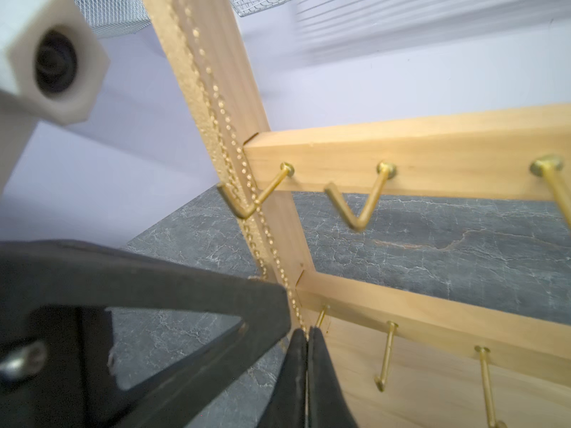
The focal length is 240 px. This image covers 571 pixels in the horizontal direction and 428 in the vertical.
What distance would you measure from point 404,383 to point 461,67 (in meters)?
0.37

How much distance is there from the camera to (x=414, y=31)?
1.081 ft

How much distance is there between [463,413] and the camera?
0.14 meters

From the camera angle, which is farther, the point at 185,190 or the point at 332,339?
the point at 185,190

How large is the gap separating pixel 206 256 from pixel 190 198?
26.2cm

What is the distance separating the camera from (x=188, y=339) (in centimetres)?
26.7

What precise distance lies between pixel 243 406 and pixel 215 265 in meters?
0.18

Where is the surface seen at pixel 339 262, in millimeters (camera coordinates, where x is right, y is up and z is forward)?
(65, -53, 281)

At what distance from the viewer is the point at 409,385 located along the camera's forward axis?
0.529 ft

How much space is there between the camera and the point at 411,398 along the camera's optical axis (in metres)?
0.16

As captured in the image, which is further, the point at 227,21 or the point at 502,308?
the point at 502,308

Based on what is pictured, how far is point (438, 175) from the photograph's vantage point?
0.225 feet

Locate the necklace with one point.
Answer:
[227,120]

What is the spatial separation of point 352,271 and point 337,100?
1.123 feet

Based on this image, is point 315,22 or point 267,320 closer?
point 267,320

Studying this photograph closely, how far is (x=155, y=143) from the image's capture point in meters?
0.52

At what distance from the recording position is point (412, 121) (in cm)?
7.3

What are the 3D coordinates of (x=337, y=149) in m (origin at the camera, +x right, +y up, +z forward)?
(0.018, 0.020, 0.079)
